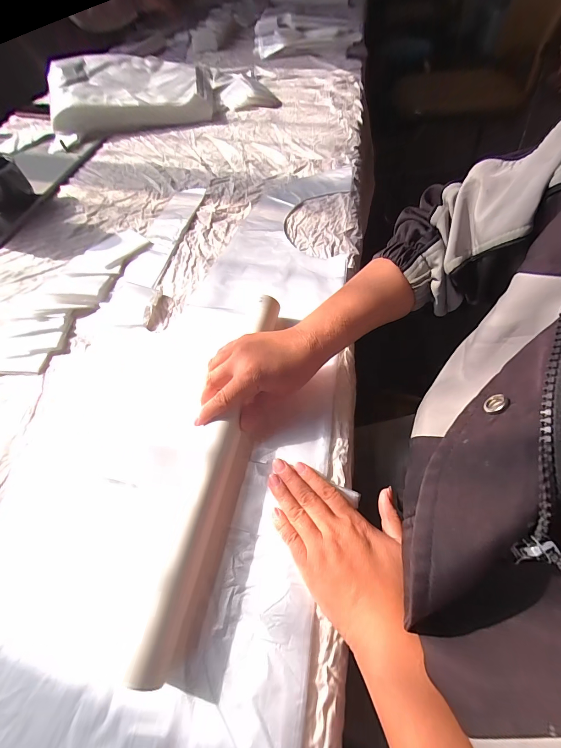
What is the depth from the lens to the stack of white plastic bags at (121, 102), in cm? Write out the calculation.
Edges: (49, 104), (211, 85)
Real size parallel to the image plane ≈ 40.7 cm
Size in the image = sqrt((211 - 49)^2 + (104 - 85)^2) = 163 px
Focal length ≈ 310 px
Depth = focal length * real size / size in the image = 310 * 40.7 / 163 = 77.4 cm
